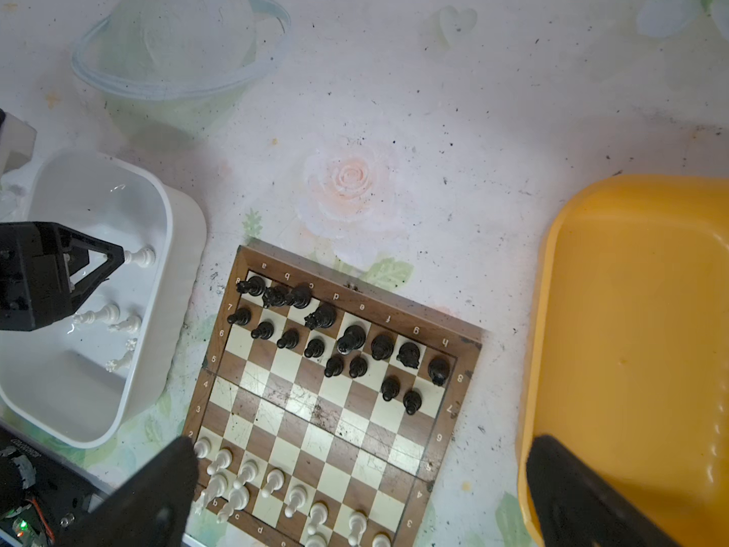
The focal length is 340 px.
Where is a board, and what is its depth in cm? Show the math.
Pixel: (319, 427)
Endpoints: (201, 371), (443, 457)
Size in the image = sqrt((443 - 201)^2 + (457 - 371)^2) = 257 px
Physical size ≈ 23.9 cm
Distance = focal length * physical size / size in the image = 340 * 23.9 / 257 = 31.6 cm
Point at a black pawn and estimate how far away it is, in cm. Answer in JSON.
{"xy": [333, 368], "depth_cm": 29.4}
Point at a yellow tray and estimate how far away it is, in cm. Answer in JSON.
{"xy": [694, 315], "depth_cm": 26.0}
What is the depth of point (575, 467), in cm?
7.8
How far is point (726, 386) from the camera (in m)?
0.253
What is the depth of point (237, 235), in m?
0.349
